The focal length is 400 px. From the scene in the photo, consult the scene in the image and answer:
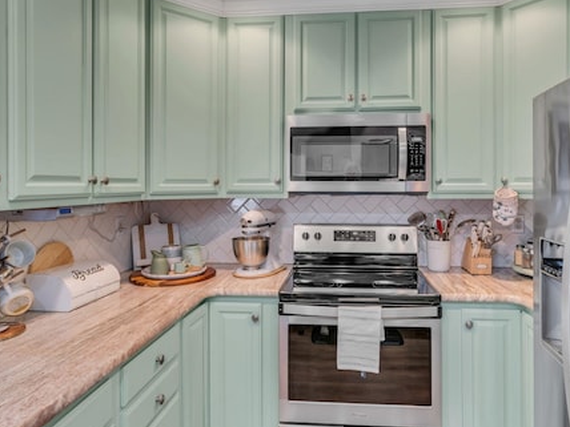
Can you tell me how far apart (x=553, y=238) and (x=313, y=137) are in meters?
1.33

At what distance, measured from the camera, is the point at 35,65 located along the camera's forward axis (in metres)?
1.31

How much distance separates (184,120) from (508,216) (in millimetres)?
1764

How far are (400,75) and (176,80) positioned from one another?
1200 mm

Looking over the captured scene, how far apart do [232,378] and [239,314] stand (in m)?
0.32

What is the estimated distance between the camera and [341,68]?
217 cm

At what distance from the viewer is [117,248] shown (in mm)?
2382

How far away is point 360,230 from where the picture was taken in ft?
7.43

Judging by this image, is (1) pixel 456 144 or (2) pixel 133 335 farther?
(1) pixel 456 144

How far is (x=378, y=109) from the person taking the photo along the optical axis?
84.9 inches

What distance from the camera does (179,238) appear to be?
2.66 metres

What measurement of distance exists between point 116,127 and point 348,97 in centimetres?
118

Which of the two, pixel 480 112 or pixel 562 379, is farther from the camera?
pixel 480 112

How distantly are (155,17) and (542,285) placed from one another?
2.08m

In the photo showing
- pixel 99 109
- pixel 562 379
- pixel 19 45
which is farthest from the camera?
pixel 99 109

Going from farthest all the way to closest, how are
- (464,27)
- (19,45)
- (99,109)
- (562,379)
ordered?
(464,27)
(99,109)
(19,45)
(562,379)

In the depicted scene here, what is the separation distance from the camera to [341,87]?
2175 mm

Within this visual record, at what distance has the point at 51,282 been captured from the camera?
1656mm

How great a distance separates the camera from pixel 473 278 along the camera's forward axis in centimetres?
210

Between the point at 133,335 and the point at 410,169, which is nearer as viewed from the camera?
the point at 133,335

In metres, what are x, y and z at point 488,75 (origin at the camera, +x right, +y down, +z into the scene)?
(1.09, -0.74, 2.04)

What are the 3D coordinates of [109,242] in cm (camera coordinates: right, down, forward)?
(-96, 16, 231)

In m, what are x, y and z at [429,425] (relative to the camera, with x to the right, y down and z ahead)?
(0.67, 0.97, 1.82)
